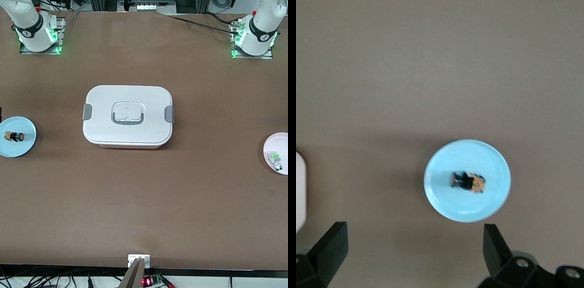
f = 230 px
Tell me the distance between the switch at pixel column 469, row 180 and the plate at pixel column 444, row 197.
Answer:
Around 75 millimeters.
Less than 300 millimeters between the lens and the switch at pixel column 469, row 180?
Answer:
No.
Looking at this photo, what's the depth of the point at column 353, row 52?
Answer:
Around 469 millimeters.
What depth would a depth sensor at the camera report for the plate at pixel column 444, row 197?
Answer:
Around 522 millimeters.
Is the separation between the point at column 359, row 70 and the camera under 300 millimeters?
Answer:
No.
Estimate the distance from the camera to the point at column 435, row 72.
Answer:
Around 482 millimeters.
